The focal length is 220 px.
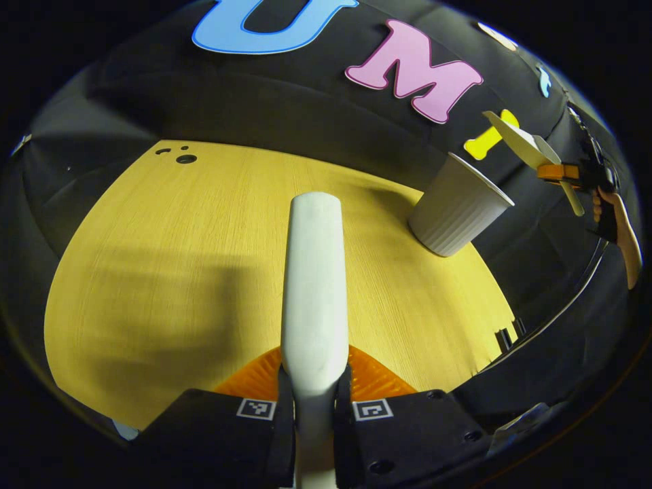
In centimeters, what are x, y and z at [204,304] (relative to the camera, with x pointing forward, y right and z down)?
(21.6, -14.1, 7.9)

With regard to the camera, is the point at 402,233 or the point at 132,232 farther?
the point at 402,233

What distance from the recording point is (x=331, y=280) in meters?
0.12

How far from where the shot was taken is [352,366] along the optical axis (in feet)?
0.33

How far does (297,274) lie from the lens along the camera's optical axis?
0.12 meters

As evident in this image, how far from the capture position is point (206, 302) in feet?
0.72

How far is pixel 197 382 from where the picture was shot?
14.9 cm

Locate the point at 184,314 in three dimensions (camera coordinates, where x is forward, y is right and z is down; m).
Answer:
(0.196, -0.159, 0.090)

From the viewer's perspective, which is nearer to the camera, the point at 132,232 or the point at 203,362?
the point at 203,362

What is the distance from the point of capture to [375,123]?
0.48 metres

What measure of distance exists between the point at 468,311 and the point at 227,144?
0.75 metres

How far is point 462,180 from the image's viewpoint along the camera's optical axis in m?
0.36

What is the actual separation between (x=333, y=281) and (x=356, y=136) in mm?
541

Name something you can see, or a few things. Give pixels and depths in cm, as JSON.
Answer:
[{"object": "broom", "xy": [314, 272], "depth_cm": 11.7}, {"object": "bin", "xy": [458, 207], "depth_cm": 38.2}]

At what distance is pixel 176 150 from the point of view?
0.40m

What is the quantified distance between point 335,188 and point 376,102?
11.03 inches

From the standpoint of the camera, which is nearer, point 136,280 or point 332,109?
point 136,280

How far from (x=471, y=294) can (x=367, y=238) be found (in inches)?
11.91
